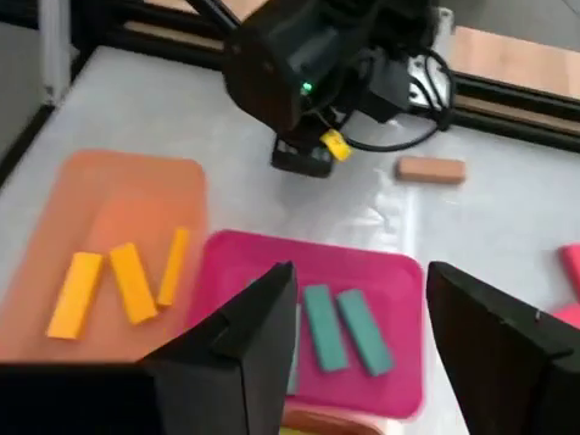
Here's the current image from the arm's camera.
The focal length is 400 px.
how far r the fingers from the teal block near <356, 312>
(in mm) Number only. 269
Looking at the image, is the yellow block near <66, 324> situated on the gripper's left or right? left
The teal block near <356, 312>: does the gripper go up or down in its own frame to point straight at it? down
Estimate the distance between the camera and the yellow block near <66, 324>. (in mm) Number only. 338
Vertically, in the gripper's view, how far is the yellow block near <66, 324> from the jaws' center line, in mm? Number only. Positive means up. -151
